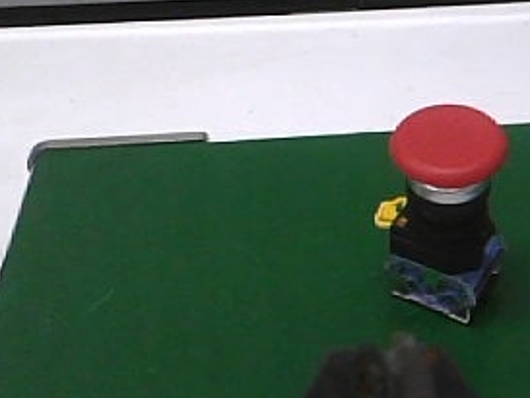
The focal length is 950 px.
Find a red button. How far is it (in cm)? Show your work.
Position in the image: (447, 146)
Edges: (391, 146), (507, 146)
Size in the image = 507 - 391 = 116 px
Physical size ≈ 3.8 cm
Depth = focal length × physical size / size in the image = 950 × 3.8 / 116 = 31.1 cm
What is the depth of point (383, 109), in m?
0.543
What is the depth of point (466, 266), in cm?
33.4
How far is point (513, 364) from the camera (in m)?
0.335
